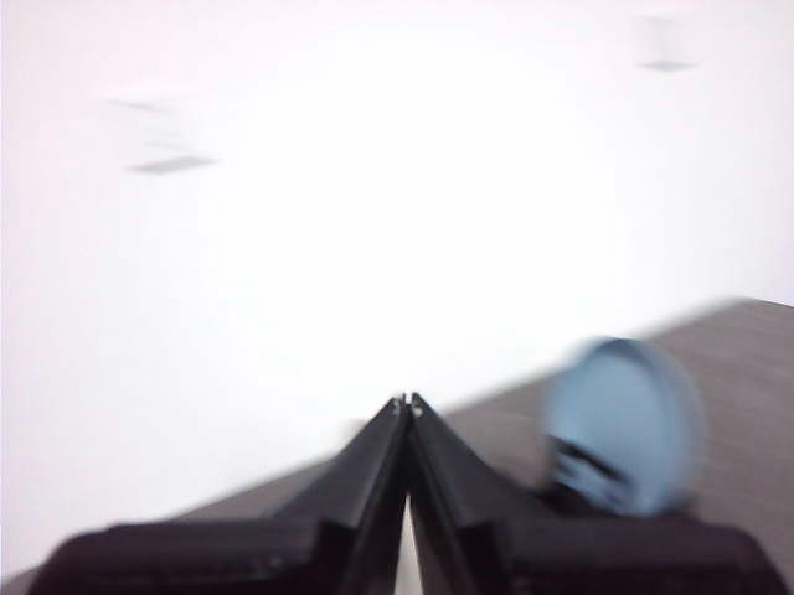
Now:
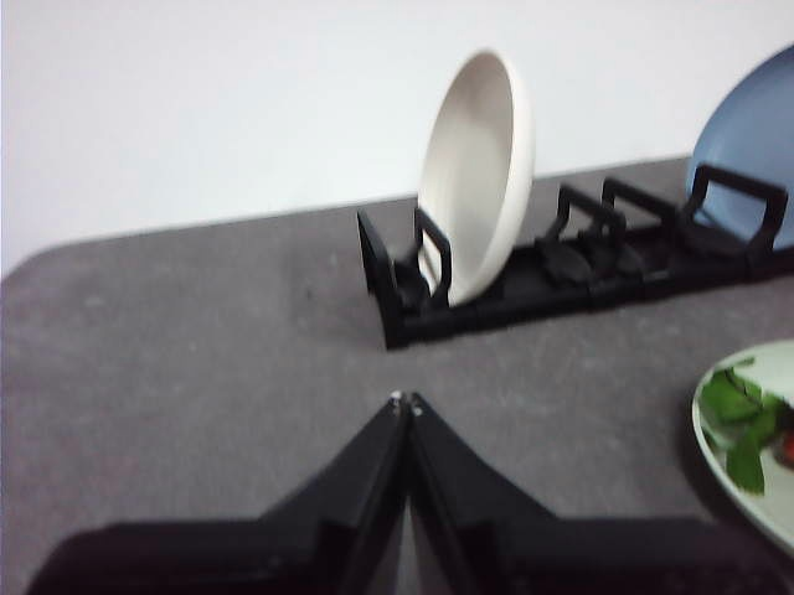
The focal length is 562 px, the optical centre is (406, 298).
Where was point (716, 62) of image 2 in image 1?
[534, 289]
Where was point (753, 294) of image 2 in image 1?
hidden
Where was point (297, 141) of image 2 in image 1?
[198, 436]
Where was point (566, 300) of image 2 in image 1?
out of view
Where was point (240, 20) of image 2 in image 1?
[134, 355]
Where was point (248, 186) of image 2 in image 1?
[156, 486]
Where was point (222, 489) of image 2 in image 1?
out of view
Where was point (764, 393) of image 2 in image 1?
out of view
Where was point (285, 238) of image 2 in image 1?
hidden
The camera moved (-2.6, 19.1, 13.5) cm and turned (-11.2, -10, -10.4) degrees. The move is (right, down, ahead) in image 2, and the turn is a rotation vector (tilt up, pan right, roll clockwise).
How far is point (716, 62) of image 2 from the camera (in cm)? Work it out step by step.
Same point in image 1: (534, 289)
Lens distortion: small
With the camera's turn undone = (534, 289) rotated by (11.2, 10, 10.4) degrees = (656, 209)
Parallax in y = 209 - 62 = 147 px
Pixels from centre = 209 - 298 = -89 px
Depth = (focal length · move down - pixels from centre · move ahead) / parallax = (562 · 19.1 - (-89) · 13.5) / 147 = (10734.2 - (-1201.5)) / 147 = 11935.7 / 147 = 81.2 cm
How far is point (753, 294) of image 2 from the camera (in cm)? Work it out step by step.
Same point in image 1: hidden, so can't triangulate
Depth ≈ 45.6 cm
